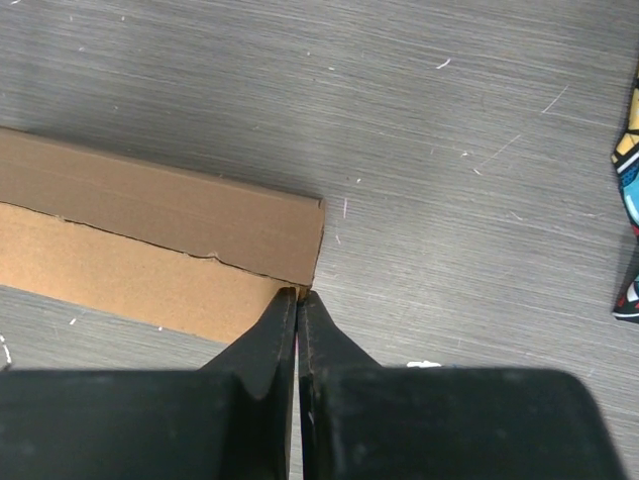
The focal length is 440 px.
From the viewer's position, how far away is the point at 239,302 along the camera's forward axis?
16.5cm

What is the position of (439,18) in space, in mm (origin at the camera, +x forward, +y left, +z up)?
(345, -93, 173)

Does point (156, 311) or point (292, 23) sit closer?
point (156, 311)

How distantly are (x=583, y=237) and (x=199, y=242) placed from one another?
12.99 inches

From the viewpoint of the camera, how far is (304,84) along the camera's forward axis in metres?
0.350

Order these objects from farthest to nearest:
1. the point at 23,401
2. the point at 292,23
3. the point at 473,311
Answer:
the point at 473,311 > the point at 292,23 > the point at 23,401

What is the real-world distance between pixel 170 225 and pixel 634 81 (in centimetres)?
37.5

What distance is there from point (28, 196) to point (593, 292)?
0.401 meters

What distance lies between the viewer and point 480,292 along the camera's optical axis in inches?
14.49

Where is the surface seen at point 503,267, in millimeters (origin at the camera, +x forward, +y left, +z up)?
(366, -152, -23)

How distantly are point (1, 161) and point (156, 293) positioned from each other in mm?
85

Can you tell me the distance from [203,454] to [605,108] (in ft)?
1.358

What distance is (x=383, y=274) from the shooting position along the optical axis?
1.204ft

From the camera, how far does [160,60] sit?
34.9 cm

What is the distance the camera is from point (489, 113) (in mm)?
352

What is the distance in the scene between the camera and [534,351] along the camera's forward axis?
1.226 ft

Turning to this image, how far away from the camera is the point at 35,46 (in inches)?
13.69

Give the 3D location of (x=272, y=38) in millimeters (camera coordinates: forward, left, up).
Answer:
(347, 38, 160)

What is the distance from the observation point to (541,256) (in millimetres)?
365

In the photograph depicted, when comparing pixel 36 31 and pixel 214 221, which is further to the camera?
pixel 36 31

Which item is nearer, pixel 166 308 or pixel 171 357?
pixel 166 308

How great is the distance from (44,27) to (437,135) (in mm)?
331

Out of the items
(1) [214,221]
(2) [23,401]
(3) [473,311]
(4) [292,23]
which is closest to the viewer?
(2) [23,401]
